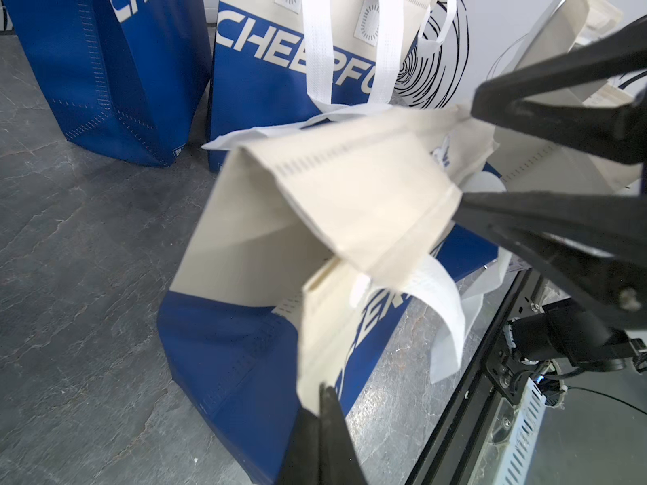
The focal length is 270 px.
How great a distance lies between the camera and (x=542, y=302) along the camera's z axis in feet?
1.741

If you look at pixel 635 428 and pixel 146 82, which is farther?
pixel 635 428

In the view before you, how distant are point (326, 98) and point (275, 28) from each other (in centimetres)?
7.3

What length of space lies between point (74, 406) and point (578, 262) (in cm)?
35.3

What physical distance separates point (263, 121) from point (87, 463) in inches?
13.35

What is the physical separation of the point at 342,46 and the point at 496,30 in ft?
1.566

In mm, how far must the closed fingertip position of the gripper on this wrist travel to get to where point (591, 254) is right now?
114

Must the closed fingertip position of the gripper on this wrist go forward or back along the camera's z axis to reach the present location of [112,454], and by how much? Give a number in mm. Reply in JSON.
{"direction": "forward", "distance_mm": 127}

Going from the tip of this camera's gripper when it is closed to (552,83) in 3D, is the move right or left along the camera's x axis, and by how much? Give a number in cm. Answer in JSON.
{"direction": "right", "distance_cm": 8.4}

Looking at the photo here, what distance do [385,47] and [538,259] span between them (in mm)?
236

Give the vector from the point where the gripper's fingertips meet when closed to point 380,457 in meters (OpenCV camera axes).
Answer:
(0.066, 0.178, 0.213)

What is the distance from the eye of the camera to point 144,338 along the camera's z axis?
26.4 cm

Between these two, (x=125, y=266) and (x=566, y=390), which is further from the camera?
(x=566, y=390)

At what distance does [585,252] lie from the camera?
0.105 meters

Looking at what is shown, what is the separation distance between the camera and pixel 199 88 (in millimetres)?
335

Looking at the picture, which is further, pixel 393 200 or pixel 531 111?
pixel 531 111

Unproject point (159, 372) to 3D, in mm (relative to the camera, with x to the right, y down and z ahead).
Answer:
(-159, 118, 257)

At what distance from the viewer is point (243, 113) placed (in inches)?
11.95

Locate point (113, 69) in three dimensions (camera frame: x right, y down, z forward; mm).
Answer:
(-200, -154, 255)

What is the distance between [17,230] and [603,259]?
0.434 meters

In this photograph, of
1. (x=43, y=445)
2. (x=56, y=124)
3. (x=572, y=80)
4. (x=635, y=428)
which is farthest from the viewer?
(x=635, y=428)

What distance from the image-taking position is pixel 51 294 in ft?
0.817

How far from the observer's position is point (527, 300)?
515mm

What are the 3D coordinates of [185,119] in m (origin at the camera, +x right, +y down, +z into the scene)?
(-0.163, -0.136, 0.317)

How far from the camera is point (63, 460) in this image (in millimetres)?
209

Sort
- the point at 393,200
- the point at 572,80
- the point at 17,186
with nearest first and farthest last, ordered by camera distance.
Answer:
the point at 393,200 < the point at 572,80 < the point at 17,186

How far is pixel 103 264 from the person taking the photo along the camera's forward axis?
276mm
